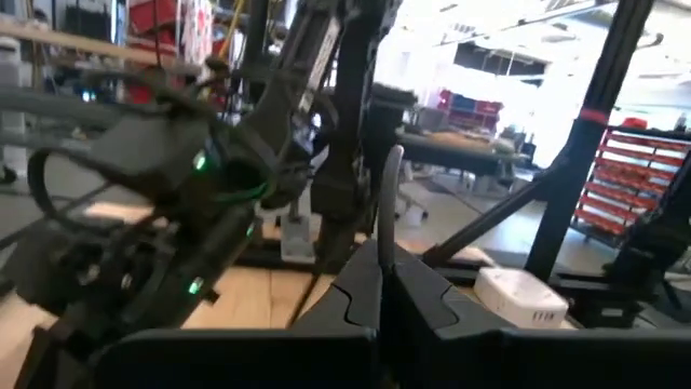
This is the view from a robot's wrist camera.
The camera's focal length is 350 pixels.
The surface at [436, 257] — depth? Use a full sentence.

The surface at [436, 257] is at a depth of 0.558 m.

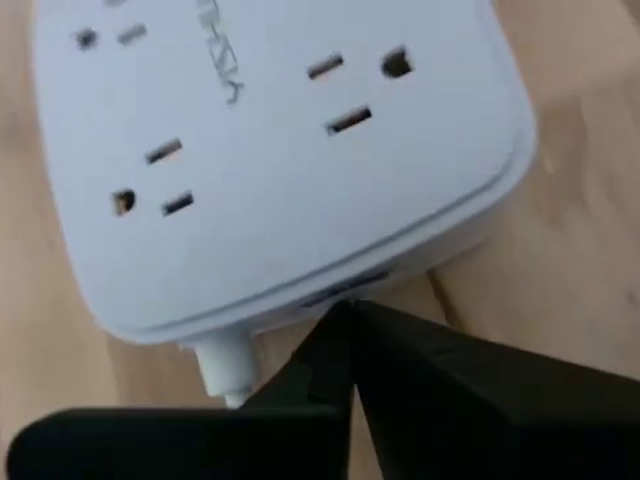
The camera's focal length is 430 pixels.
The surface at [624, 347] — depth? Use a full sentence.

The surface at [624, 347] is at a depth of 0.095 m.

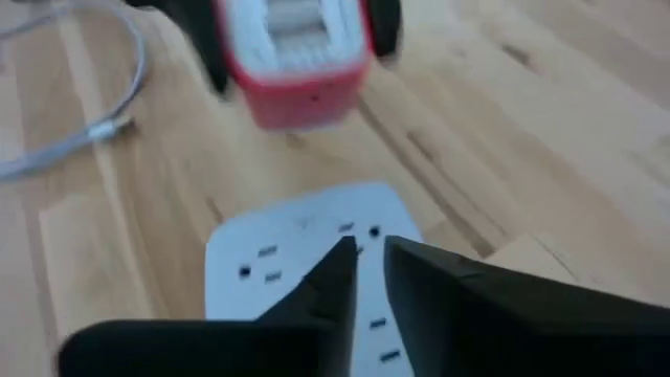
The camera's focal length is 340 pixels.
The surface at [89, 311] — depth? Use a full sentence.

The surface at [89, 311] is at a depth of 0.190 m.

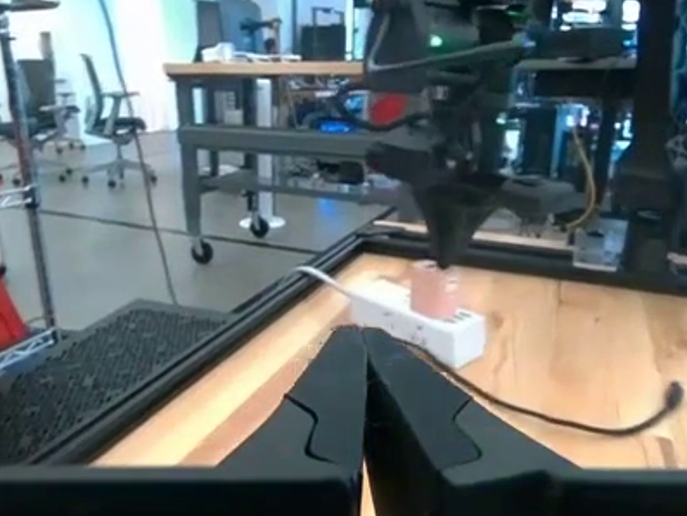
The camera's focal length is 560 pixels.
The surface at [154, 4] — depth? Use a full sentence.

The surface at [154, 4] is at a depth of 4.394 m.

